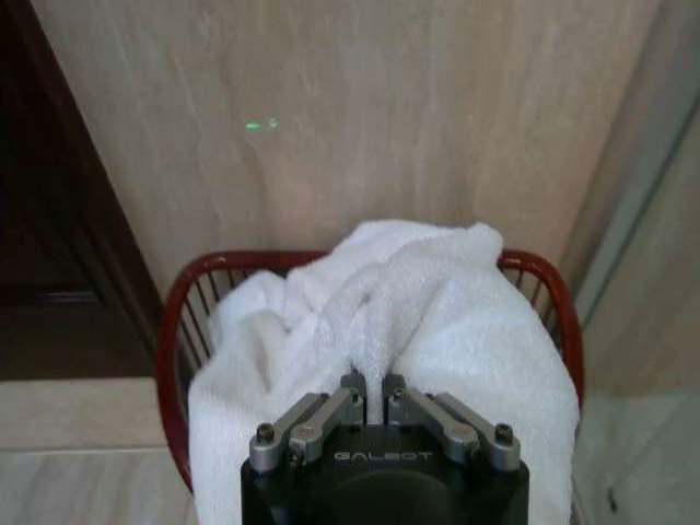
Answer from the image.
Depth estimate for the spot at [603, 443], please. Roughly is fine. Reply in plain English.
The z-distance from the camera to the spot at [603, 443] is 17 inches.
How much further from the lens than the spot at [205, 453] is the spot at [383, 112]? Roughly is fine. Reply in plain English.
From the viewpoint, the spot at [383, 112] is farther than the spot at [205, 453] by approximately 5 inches.
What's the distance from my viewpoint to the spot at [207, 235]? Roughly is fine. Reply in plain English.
The spot at [207, 235] lies at roughly 16 inches from the camera.
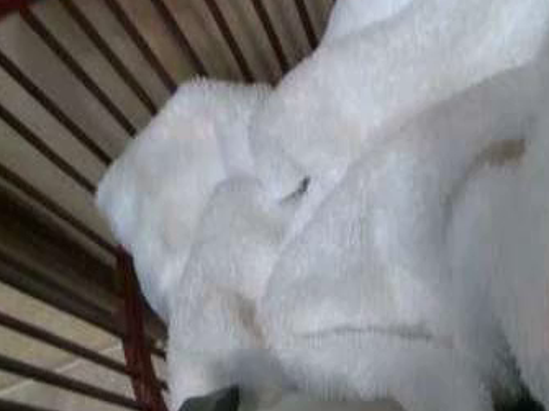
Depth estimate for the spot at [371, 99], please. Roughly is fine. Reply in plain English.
The z-distance from the camera to the spot at [371, 99] is 8 inches.
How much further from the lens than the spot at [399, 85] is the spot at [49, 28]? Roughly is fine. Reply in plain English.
From the viewpoint, the spot at [49, 28] is farther than the spot at [399, 85] by approximately 2 inches.
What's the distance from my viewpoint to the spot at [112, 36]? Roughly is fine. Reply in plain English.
The spot at [112, 36] lies at roughly 10 inches from the camera.
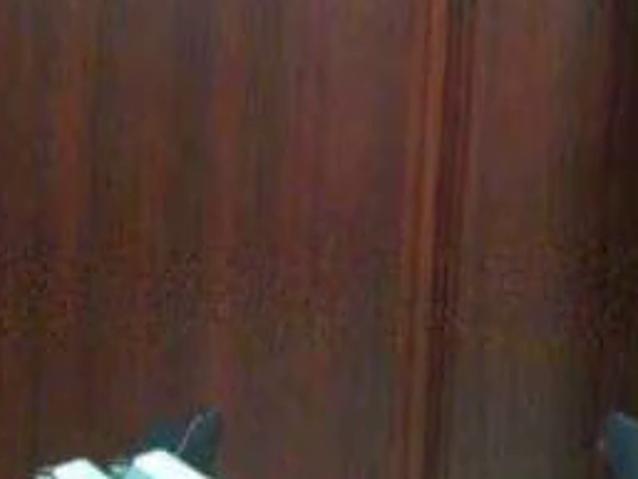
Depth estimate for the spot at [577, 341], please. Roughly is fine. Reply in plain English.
The z-distance from the camera to the spot at [577, 341] is 24 inches.
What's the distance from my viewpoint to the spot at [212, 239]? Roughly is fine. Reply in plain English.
The spot at [212, 239] lies at roughly 24 inches from the camera.
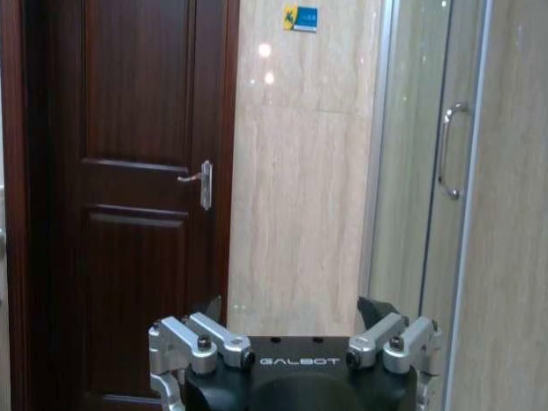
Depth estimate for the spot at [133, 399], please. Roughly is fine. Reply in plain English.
The z-distance from the camera to the spot at [133, 399] is 49 inches.
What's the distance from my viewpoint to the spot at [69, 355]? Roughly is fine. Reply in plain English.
The spot at [69, 355] lies at roughly 48 inches from the camera.
